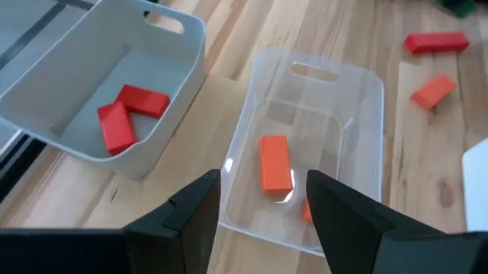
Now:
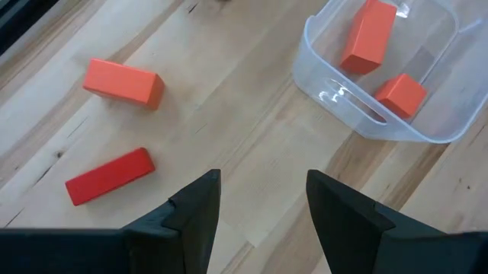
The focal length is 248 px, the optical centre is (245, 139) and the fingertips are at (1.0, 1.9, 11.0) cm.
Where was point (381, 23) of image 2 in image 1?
[278, 152]
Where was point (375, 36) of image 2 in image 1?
[278, 165]
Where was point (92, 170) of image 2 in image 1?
out of view
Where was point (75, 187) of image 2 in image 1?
out of view
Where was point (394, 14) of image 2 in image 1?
[285, 141]
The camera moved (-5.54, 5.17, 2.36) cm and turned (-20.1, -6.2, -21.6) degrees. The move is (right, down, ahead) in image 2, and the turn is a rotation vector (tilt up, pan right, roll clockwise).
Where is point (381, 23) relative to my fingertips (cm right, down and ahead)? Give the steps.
Same point in image 1: (278, 152)
Lens distortion: small
Corrected for the turn = (278, 152) rotated by (20.1, 6.2, 21.6) degrees = (316, 82)
Parallax in x = 316 − 381 = -65 px
Pixels from centre = 316 − 245 = 71 px
Depth = (focal length × move right − pixels from centre × move ahead) / parallax = (248 × (-5.54) − 71 × 2.36) / (-65) = (-1373.92 − 167.56) / (-65) = -1541.48 / (-65) = 23.7 cm
Right of the camera ≈ 13.2 cm
Down from the camera ≈ -11.3 cm
Offset = (right, down, depth) − fingertips = (13.2, -11.3, 23.7) − (1.0, 1.9, 11.0) = (12.2, -13.2, 12.7) cm
Between the fingers? no
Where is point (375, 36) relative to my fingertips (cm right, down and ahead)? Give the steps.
Same point in image 1: (278, 165)
Lens distortion: small
Corrected for the turn = (278, 165) rotated by (20.1, 6.2, 21.6) degrees = (310, 95)
Parallax in x = 310 − 375 = -65 px
Pixels from centre = 310 − 245 = 65 px
Depth = (focal length × move right − pixels from centre × move ahead) / parallax = (248 × (-5.54) − 65 × 2.36) / (-65) = (-1373.92 − 153.4) / (-65) = -1527.32 / (-65) = 23.5 cm
Right of the camera ≈ 12.5 cm
Down from the camera ≈ -9.9 cm
Offset = (right, down, depth) − fingertips = (12.5, -9.9, 23.5) − (1.0, 1.9, 11.0) = (11.5, -11.8, 12.5) cm
Between the fingers? no
